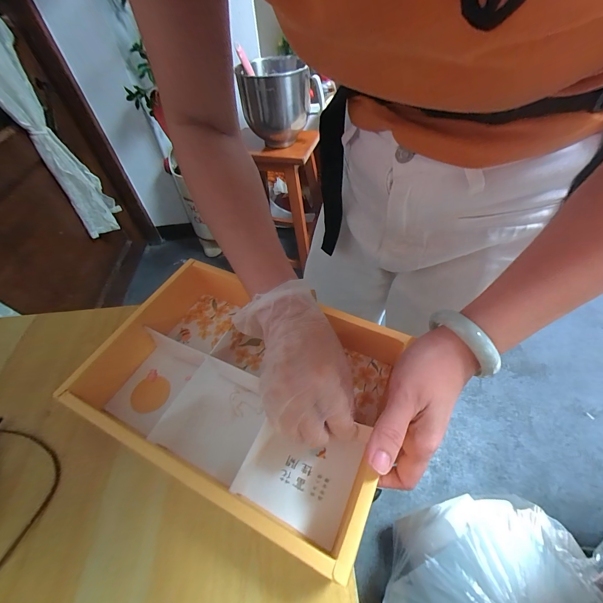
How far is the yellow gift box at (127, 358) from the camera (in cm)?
27.2
